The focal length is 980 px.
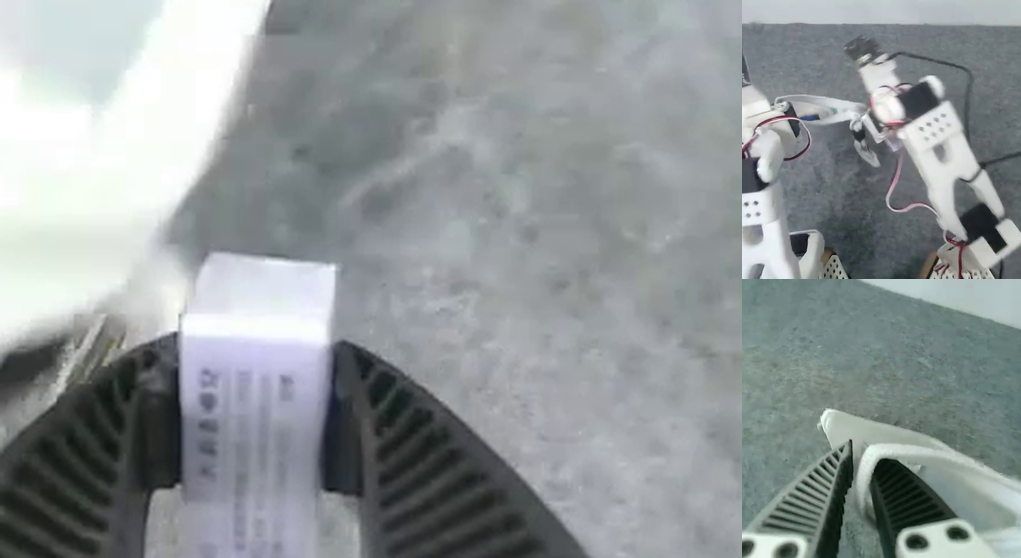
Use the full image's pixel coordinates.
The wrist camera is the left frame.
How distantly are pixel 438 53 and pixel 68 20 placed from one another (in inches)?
4.12

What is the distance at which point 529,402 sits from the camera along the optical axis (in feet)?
0.945

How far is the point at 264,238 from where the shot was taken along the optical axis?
27.8 centimetres

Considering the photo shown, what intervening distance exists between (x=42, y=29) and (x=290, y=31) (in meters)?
0.070

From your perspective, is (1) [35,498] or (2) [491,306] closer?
(1) [35,498]

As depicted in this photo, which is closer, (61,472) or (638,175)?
(61,472)

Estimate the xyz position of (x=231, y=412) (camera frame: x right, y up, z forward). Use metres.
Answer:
(-0.017, -0.016, 0.122)

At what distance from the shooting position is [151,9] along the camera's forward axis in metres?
0.268

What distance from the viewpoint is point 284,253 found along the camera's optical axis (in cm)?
27.9

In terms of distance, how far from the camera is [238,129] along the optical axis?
274 millimetres

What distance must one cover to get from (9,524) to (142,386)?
0.027m

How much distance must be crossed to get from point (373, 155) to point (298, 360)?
0.540 ft

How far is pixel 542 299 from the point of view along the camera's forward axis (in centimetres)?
28.5

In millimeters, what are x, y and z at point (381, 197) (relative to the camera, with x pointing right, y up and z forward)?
(3, 23, 279)

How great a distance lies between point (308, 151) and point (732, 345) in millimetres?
133

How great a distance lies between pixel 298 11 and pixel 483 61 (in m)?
0.054

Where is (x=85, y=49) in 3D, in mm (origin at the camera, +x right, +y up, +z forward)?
(-80, 64, 269)

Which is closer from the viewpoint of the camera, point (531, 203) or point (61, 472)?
point (61, 472)

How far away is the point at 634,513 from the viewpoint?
29.3 cm

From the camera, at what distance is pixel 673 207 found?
0.284 metres

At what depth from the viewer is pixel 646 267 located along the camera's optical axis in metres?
0.285
